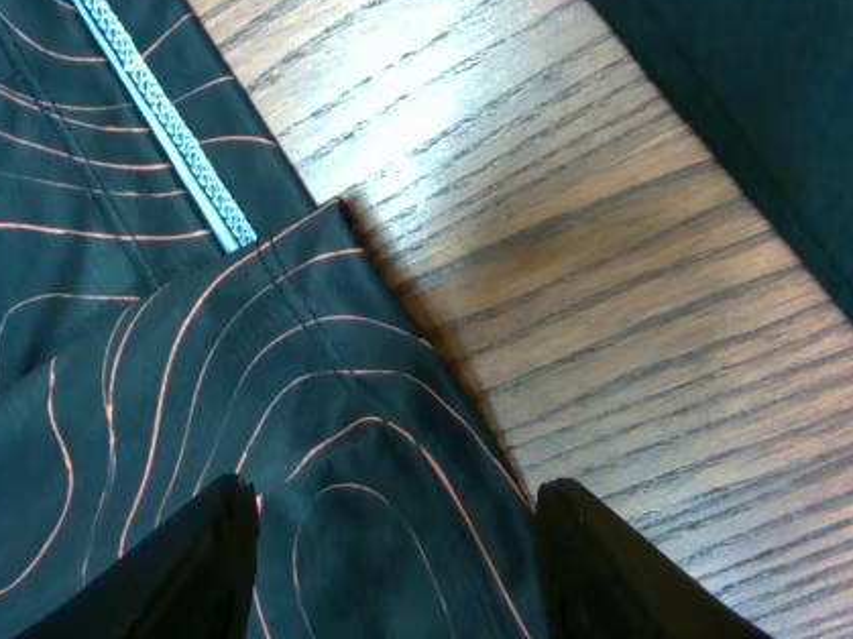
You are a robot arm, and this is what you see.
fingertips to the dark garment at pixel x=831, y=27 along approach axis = 6 centimeters
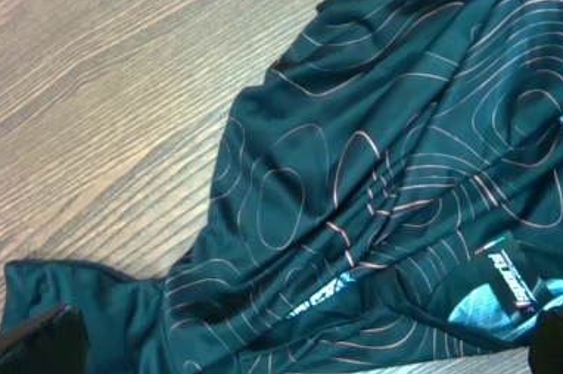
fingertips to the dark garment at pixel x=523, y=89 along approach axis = 22 centimeters
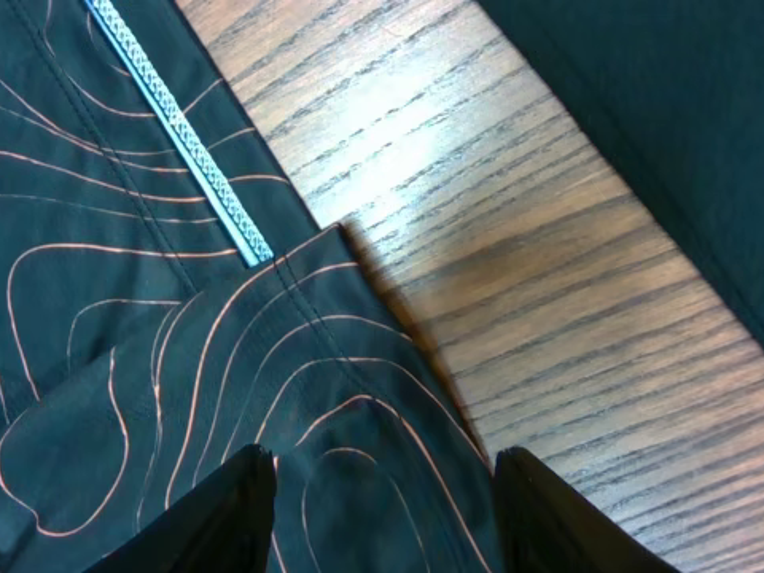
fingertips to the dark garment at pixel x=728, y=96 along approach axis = 6 centimeters
